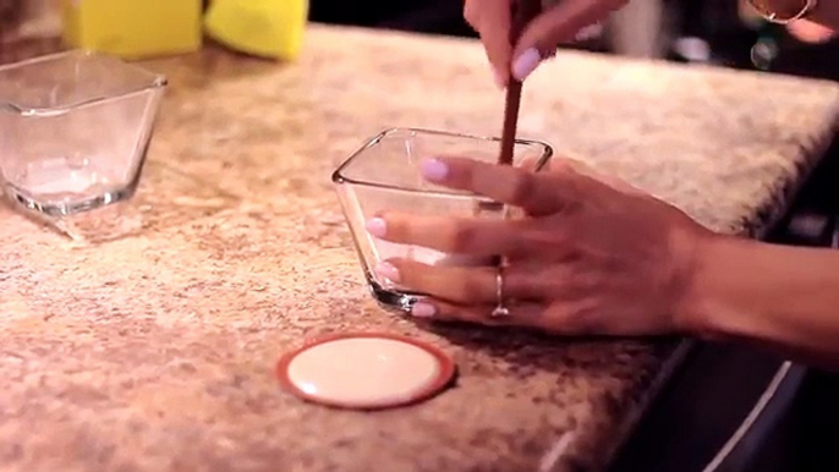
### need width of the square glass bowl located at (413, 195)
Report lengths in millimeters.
100

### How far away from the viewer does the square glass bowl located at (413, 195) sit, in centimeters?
90.6

